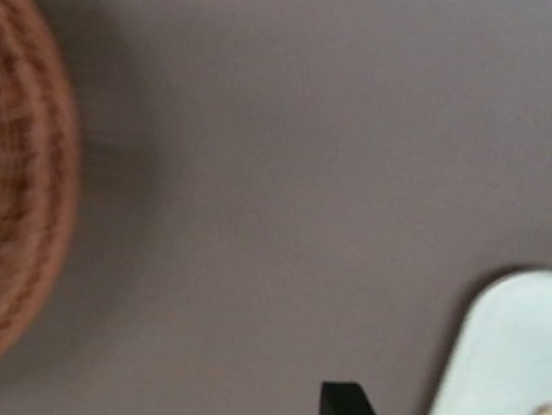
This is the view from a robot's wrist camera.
> Can you tell how far point [246, 172] is from the camera? Measure in cm.
43.2cm.
> camera to point [303, 184] distance pls
Measure in cm.
43.2cm.
> Estimate depth: point [303, 134]. Measure in cm.
42.5cm.
> Please report the distance between the lens and point [257, 99]. Measure in cm.
42.0cm.
> What distance is there between point [303, 134] and point [467, 338]? Measure in cm.
13.6cm.
> distance from camera to point [288, 76]? Measure in cm.
41.6cm.
